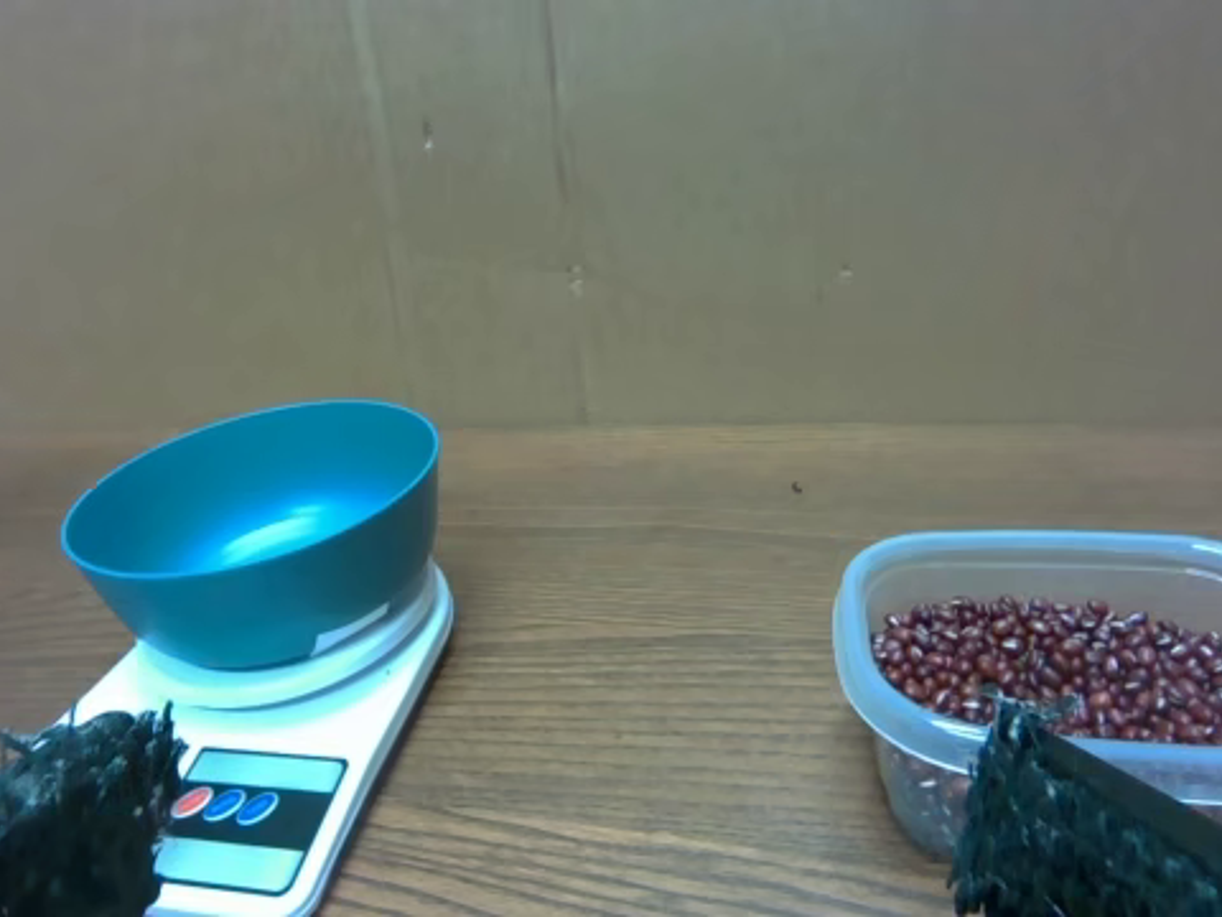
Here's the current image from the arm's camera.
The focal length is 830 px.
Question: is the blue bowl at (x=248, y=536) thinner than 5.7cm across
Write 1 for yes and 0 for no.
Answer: 0

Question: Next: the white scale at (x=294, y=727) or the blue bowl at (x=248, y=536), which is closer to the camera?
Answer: The white scale.

